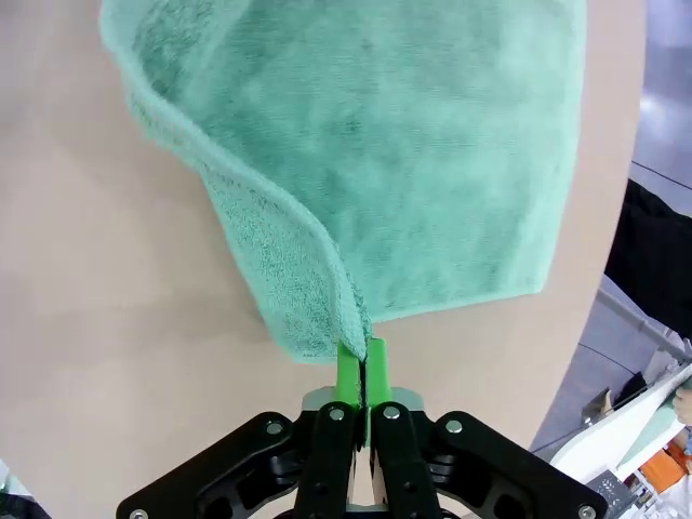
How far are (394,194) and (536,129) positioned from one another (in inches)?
4.63

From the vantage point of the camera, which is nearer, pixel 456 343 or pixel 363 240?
pixel 363 240

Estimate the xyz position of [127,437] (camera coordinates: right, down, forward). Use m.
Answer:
(-0.170, 0.131, 0.249)

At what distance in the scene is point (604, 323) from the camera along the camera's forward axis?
200.4cm

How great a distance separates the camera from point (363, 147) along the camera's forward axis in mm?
212

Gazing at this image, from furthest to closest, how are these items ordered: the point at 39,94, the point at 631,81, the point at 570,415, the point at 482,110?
the point at 570,415 > the point at 631,81 > the point at 482,110 > the point at 39,94

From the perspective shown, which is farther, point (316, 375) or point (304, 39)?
point (316, 375)

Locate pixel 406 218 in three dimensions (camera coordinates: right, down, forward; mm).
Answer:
(36, -30, 240)

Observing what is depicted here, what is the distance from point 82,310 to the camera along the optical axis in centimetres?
19.9

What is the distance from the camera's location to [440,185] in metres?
0.237

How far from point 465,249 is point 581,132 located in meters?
0.137

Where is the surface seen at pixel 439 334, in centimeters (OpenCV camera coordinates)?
(7.1, 5.2, 29.5)

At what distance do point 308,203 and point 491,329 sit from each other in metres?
0.194

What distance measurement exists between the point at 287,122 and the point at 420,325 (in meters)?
0.172

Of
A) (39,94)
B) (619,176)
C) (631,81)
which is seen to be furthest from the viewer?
(619,176)

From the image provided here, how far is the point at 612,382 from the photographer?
244.9cm

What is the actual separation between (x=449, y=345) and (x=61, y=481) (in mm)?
373

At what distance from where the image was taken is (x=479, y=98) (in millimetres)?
219

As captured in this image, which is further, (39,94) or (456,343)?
(456,343)

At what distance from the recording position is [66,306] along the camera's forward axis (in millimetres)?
195

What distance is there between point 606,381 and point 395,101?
3045 mm

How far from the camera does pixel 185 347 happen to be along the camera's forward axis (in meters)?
0.232

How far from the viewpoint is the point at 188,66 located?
0.515ft
